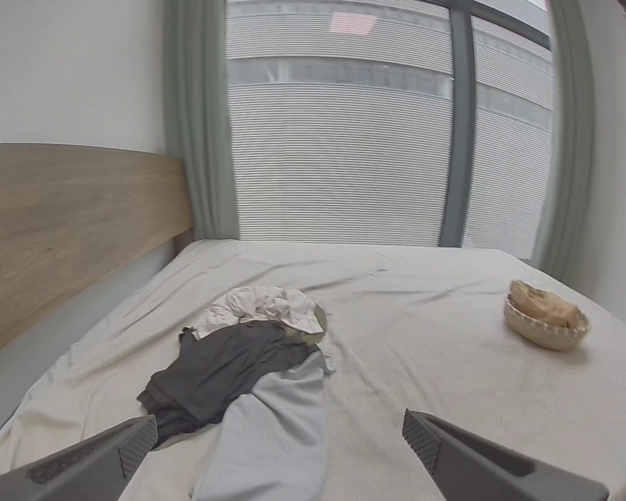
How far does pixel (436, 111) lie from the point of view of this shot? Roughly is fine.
5 ft
